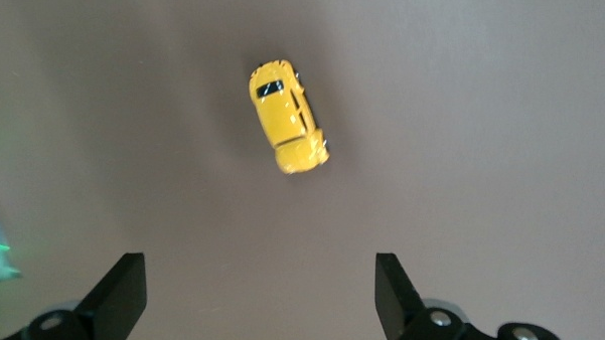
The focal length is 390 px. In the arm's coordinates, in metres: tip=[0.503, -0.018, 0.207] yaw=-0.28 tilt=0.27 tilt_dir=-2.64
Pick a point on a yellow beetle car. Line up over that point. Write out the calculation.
Yellow beetle car: pixel (293, 133)
Going straight down, the gripper lands at: (318, 116)
Gap right in the picture ≈ -0.017 m
Gap up in the picture ≈ -0.005 m
Picture right, in the arm's axes = (cos(yaw), sin(yaw)) = (cos(-0.28), sin(-0.28)) = (0.961, -0.276)
Picture up, in the arm's axes = (-sin(yaw), cos(yaw)) = (0.276, 0.961)
Move = gap right × picture right + gap up × picture up = -0.017 × (0.961, -0.276) + (-0.005) × (0.276, 0.961) = (-0.018, 0.000) m
New position = tip + move = (0.503, -0.018) + (-0.018, 0.000) = (0.485, -0.018) m
Length of the move = √((-0.018)² + 0.000²) = 0.018 m
Lined up to begin with (within 0.02 m)? 0.018 < 0.02, so yes
